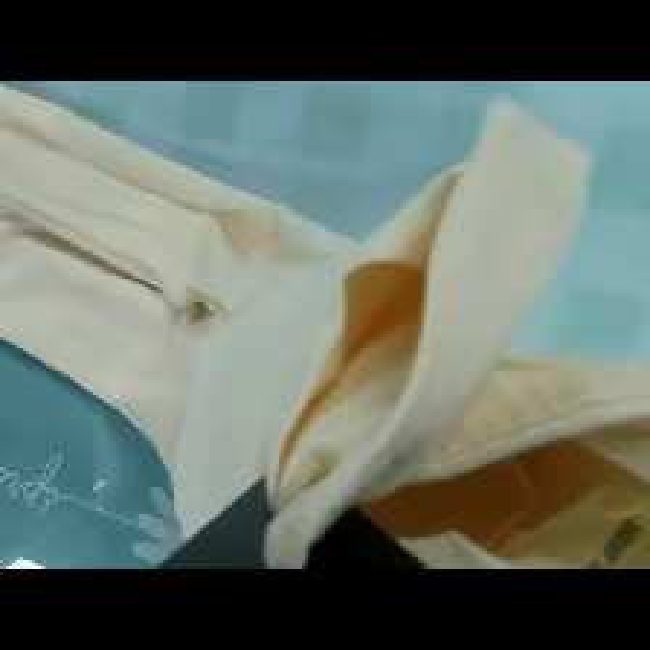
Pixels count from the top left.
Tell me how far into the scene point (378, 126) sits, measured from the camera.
About 35.7 centimetres from the camera.
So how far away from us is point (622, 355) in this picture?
About 32.5 centimetres from the camera.
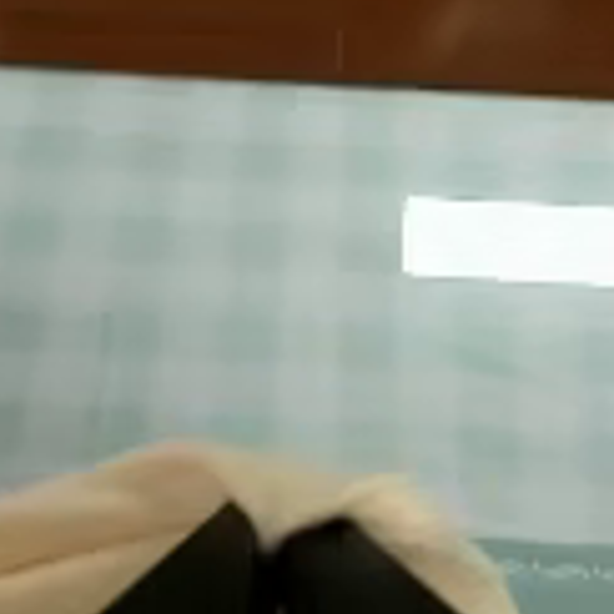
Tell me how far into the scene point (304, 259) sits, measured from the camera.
About 79.6 centimetres from the camera.
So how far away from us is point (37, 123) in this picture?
About 84.4 centimetres from the camera.
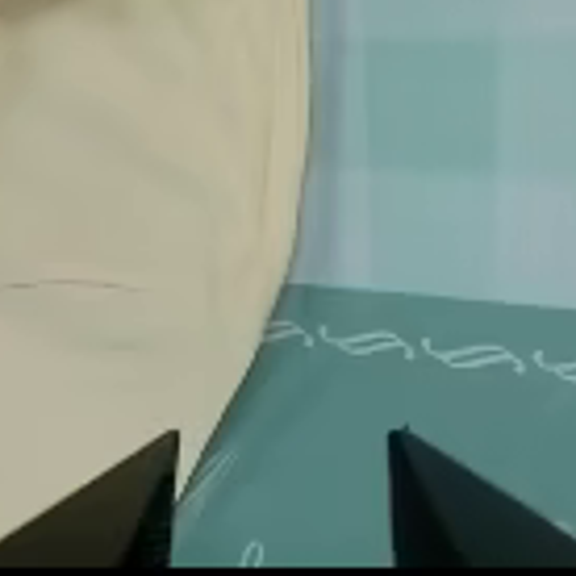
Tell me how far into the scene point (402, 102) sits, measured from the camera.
About 29.1 centimetres from the camera.
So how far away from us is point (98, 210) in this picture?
About 34.6 centimetres from the camera.
